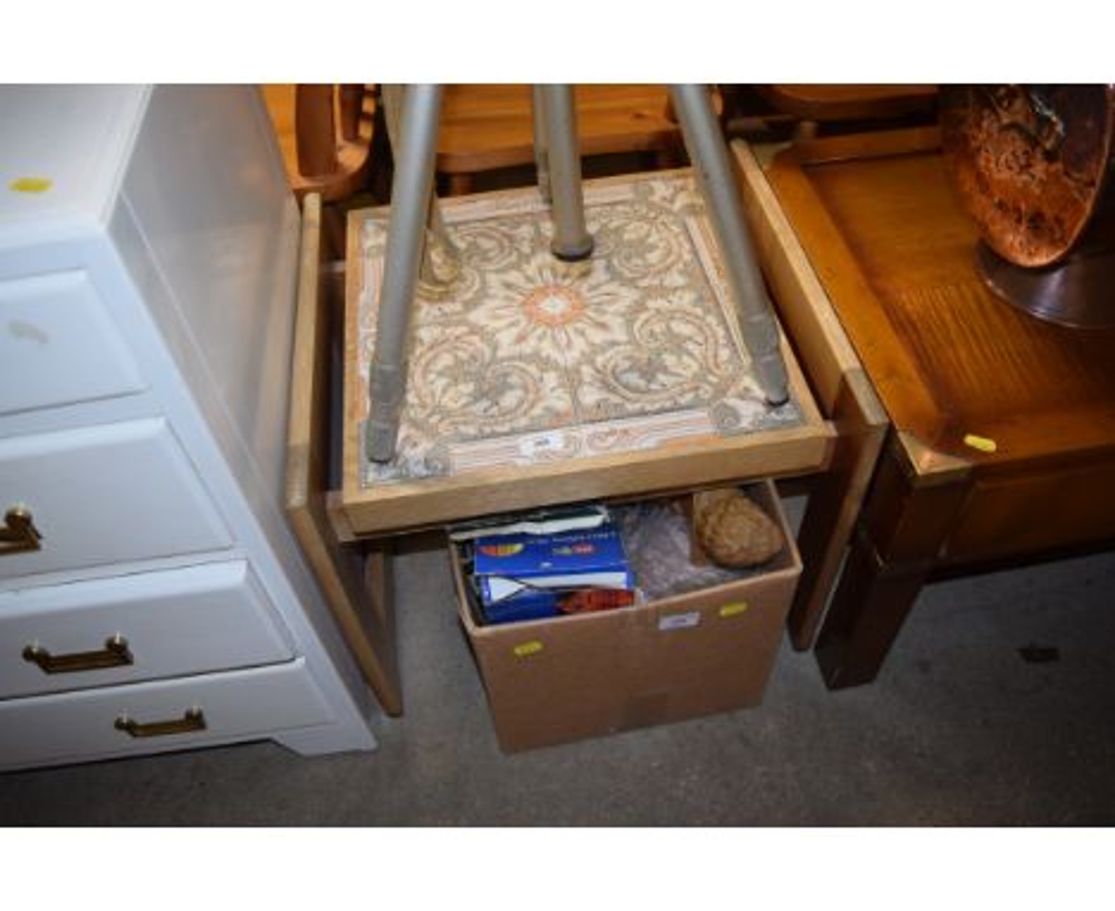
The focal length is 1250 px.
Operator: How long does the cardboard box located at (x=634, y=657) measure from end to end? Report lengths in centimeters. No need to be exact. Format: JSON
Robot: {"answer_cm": 36}
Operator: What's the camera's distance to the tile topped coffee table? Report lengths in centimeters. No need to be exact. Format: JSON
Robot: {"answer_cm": 140}
